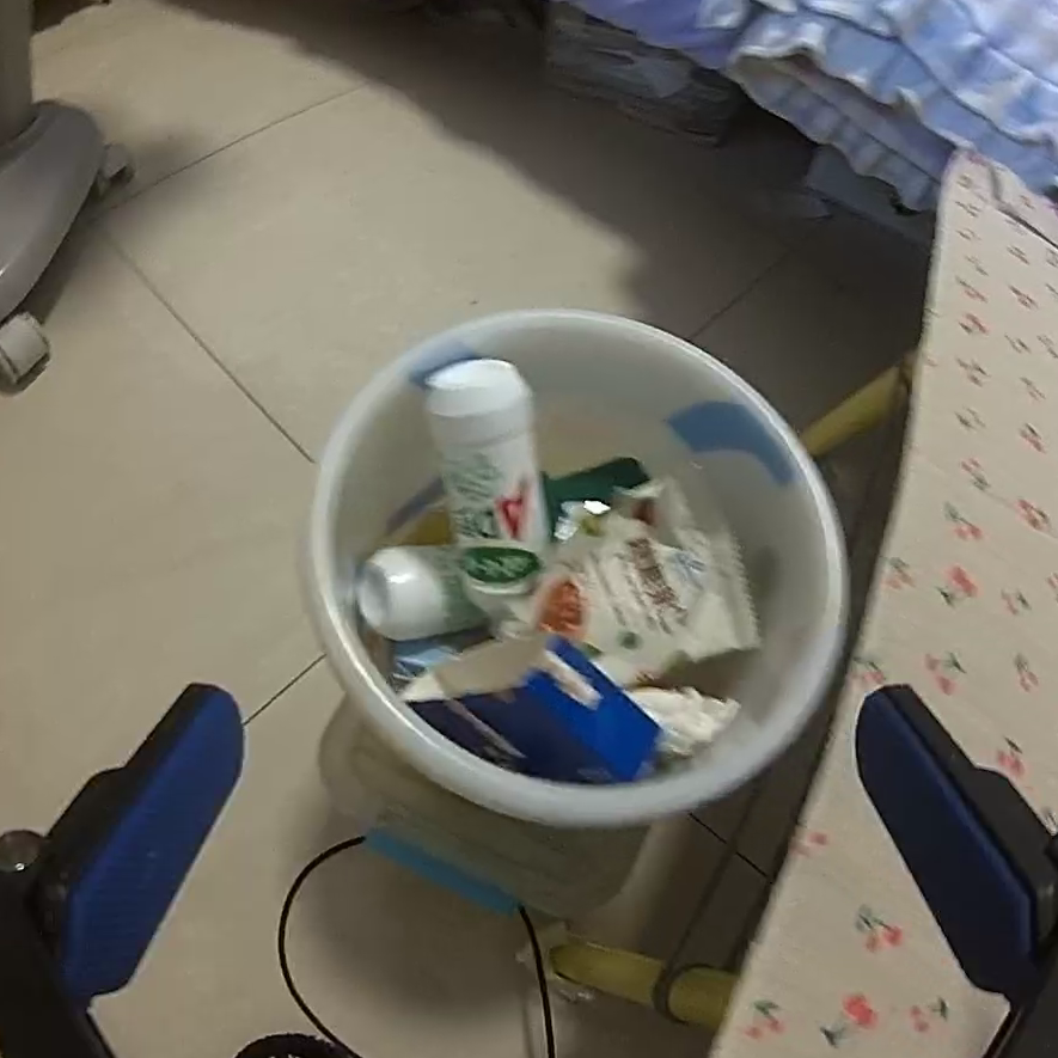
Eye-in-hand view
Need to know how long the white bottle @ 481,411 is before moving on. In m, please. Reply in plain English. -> Along its longest axis, the white bottle @ 481,411 measures 0.090 meters.
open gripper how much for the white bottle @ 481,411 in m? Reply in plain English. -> The white bottle @ 481,411 has a width of 0.035 meters.
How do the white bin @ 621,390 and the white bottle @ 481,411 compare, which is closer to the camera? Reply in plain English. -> When the white bin @ 621,390 and the white bottle @ 481,411 are compared by distance to the camera, the closer is the white bottle.
